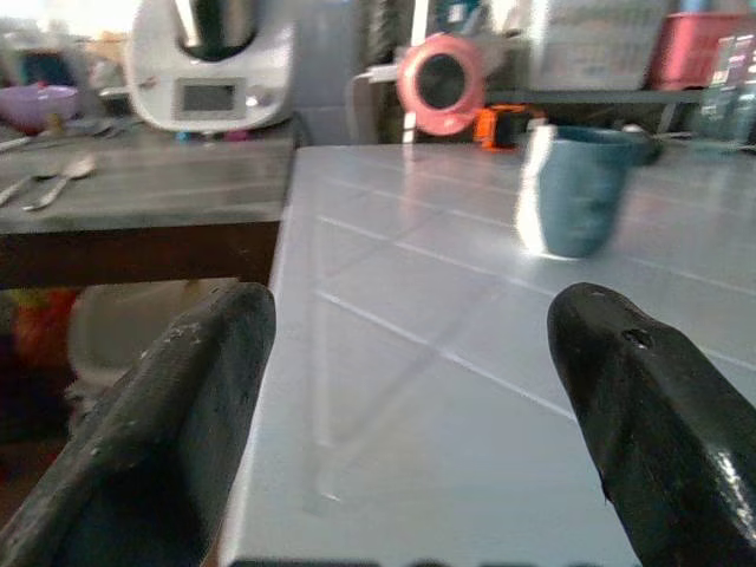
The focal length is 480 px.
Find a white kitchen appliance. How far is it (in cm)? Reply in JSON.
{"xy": [208, 64], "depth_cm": 83.8}
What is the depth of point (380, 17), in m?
0.893
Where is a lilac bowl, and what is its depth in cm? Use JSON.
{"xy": [27, 106], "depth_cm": 86.0}
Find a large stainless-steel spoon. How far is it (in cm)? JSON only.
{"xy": [79, 168], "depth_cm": 61.2}
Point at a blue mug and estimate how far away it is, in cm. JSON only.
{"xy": [575, 170], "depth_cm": 33.0}
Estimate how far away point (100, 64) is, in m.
0.958
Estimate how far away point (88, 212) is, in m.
0.493
